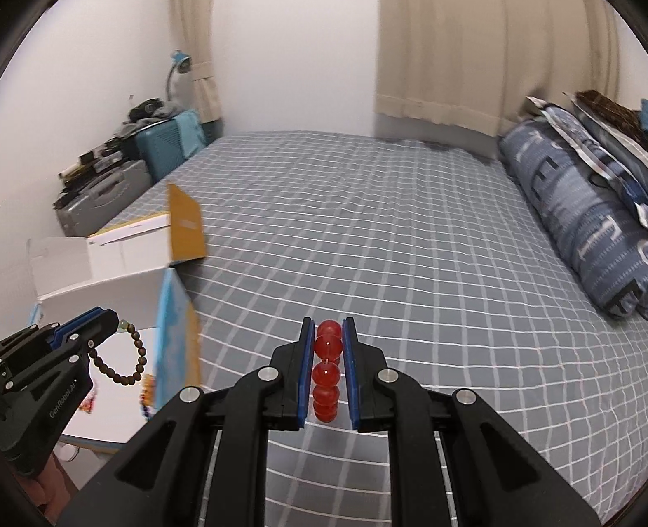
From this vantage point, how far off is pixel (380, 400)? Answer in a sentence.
The camera sees pixel (380, 400) at a depth of 6.7 cm.
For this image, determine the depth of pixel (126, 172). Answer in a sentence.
Measured from the camera, pixel (126, 172) is 75.5 cm away.
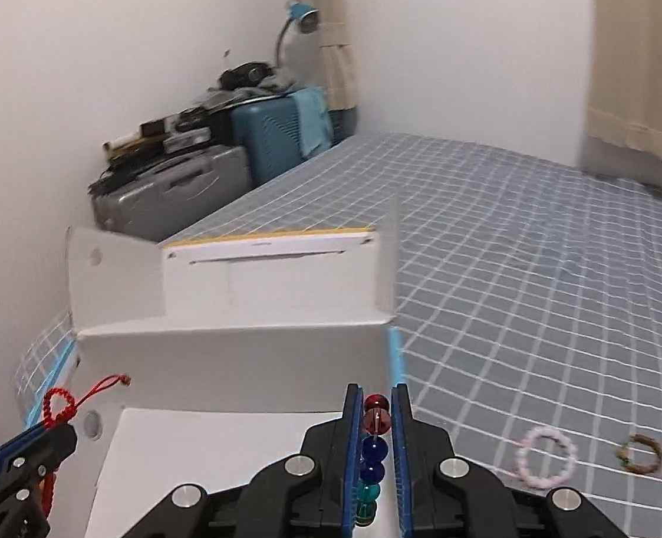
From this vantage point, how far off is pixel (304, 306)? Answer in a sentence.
The camera sees pixel (304, 306) at a depth of 52.4 cm.
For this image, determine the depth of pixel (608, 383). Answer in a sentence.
Measured from the camera, pixel (608, 383) is 33.5 cm away.
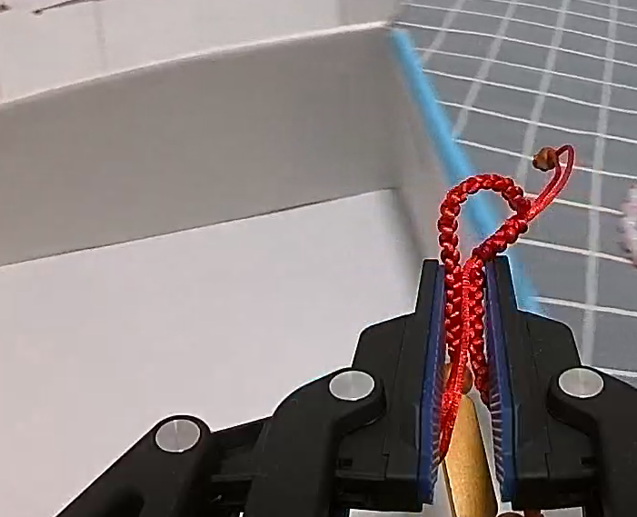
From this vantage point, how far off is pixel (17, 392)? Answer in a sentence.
The camera sees pixel (17, 392) at a depth of 29.3 cm.
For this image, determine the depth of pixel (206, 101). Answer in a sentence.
Measured from the camera, pixel (206, 101) is 26.9 cm away.
